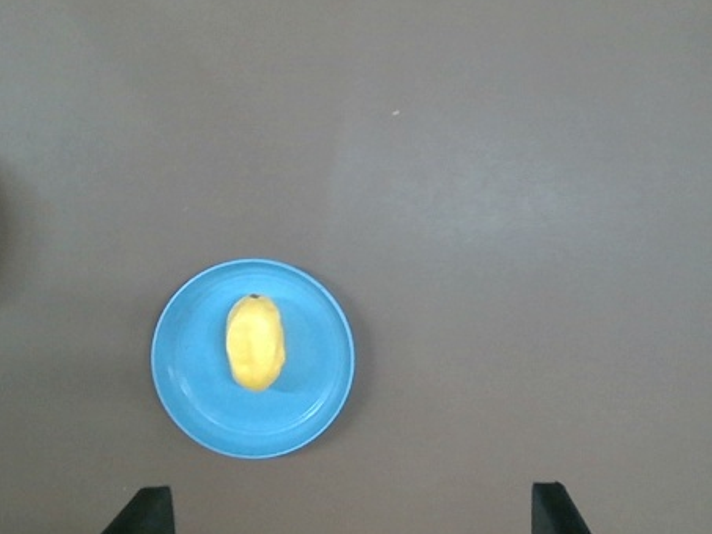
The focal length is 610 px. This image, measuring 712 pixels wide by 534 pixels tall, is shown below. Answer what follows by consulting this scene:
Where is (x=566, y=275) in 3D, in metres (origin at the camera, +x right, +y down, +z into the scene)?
(0.217, 0.009, 0.613)

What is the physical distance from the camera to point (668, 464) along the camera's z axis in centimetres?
61.8

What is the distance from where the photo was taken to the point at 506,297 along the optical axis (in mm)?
616

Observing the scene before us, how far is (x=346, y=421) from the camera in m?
0.625

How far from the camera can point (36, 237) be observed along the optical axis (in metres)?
0.626

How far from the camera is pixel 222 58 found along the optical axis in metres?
0.613

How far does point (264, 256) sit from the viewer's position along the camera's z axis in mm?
621

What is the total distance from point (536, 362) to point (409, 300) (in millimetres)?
147

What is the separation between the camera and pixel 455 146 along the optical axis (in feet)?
2.006

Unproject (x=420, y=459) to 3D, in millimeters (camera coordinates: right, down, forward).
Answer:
(67, 200, 625)

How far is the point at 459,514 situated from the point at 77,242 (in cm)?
47.9

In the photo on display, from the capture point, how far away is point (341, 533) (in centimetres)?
63.0

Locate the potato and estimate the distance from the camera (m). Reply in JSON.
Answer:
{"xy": [253, 344], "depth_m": 0.561}

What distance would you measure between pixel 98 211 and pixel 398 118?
12.38 inches

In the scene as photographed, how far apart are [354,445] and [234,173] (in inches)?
11.89

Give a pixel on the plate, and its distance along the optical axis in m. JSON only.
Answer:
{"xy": [319, 366], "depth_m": 0.615}
